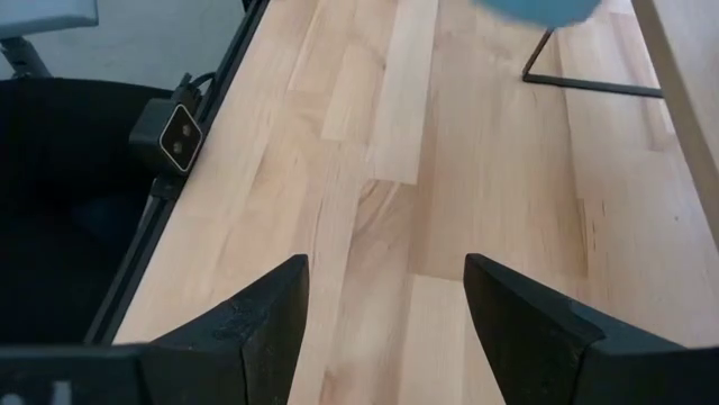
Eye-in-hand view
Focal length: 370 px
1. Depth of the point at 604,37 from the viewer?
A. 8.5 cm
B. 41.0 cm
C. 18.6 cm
B
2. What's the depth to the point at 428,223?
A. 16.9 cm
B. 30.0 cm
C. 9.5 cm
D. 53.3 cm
B
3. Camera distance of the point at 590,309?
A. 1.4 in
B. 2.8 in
B
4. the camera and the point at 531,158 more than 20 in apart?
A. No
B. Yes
A
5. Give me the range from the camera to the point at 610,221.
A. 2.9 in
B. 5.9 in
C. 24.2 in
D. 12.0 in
D
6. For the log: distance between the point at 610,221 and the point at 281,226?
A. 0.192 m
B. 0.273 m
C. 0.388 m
B
